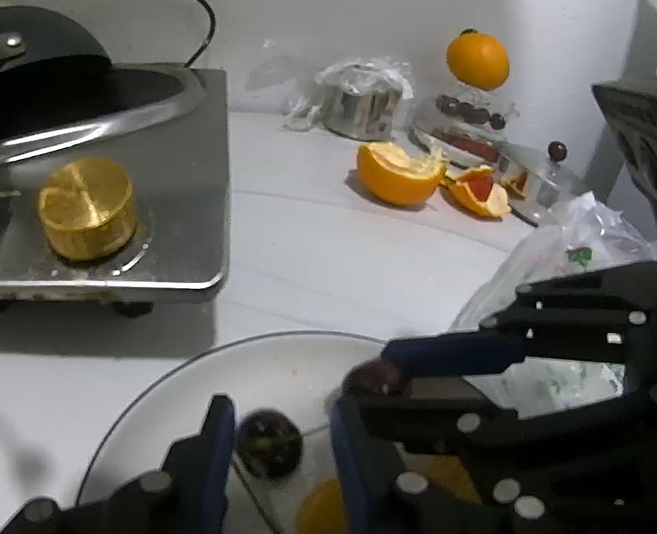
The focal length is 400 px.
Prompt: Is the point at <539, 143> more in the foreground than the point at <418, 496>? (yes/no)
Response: No

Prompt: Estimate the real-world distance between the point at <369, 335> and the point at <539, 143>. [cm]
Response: 79.9 centimetres

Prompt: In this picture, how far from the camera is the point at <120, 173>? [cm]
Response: 13.1 centimetres

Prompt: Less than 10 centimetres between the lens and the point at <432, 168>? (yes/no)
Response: No

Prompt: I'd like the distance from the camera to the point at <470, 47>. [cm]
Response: 47.4 centimetres

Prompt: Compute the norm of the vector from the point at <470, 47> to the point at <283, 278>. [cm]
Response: 45.8 centimetres

